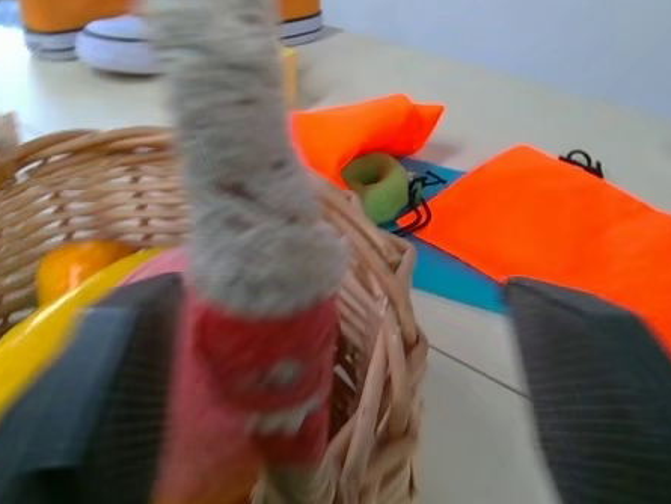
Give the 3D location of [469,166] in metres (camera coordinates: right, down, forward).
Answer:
(0.096, -0.062, 0.441)

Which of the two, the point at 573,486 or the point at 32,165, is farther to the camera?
the point at 32,165

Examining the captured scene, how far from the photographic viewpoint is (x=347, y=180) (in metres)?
0.382

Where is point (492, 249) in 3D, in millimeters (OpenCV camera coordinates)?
(90, -1, 354)

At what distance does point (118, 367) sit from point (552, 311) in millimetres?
61

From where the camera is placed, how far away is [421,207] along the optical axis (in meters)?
0.388

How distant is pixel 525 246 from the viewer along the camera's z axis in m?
0.356

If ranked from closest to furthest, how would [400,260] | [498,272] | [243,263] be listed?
[243,263], [400,260], [498,272]

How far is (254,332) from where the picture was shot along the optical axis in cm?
7.9

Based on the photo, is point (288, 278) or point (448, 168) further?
point (448, 168)

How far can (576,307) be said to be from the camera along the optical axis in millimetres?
84

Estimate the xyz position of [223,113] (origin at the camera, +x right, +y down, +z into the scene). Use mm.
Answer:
(-14, -17, 74)

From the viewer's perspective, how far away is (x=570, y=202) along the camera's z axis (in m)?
0.389

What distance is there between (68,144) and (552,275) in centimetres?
25.5

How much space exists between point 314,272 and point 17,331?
6.14 inches

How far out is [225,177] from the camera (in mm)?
76

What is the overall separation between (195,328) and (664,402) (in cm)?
5.8

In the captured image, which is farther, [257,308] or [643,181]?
[643,181]

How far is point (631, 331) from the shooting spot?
7.8 centimetres

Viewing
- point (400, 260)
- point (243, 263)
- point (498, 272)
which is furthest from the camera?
point (498, 272)

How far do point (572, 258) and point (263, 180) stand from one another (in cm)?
30.6

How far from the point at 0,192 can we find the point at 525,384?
8.40 inches

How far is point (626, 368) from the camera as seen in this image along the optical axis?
0.236ft
